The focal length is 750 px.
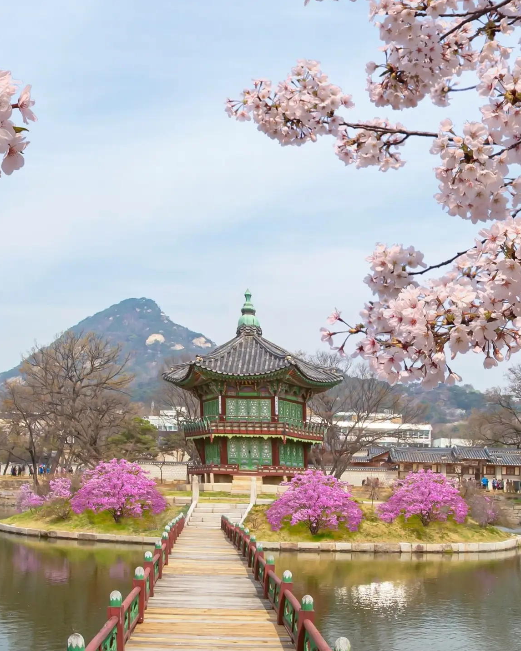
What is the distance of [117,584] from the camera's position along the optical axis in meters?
16.0

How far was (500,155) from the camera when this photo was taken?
4.33m

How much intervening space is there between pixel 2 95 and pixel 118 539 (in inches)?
880

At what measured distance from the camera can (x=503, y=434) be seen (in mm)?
42619

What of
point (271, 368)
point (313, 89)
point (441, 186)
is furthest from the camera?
point (271, 368)

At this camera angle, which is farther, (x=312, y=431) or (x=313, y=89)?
(x=312, y=431)

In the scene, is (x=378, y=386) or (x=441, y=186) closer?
(x=441, y=186)

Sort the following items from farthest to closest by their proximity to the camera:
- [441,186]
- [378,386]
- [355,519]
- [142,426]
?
[142,426] > [378,386] > [355,519] > [441,186]

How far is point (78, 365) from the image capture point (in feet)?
119

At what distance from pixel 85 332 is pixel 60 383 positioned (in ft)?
27.8

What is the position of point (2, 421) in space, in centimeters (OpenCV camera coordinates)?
(-2080, 777, 6032)

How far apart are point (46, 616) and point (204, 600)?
154 inches

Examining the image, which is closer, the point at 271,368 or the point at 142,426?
the point at 271,368

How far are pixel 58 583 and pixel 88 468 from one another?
12111 millimetres

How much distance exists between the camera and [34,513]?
2796 cm

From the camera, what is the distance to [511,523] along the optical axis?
28.3 meters

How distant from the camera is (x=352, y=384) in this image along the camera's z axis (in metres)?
42.5

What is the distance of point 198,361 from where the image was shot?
31387 mm

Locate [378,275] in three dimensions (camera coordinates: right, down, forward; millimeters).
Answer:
(774, -327, 4926)

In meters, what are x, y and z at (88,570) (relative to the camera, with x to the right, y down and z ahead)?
(-4.11, 5.85, 17.93)

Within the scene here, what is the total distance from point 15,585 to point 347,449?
69.2 feet

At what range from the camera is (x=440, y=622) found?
13.5m

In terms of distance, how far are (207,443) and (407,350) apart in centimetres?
2932
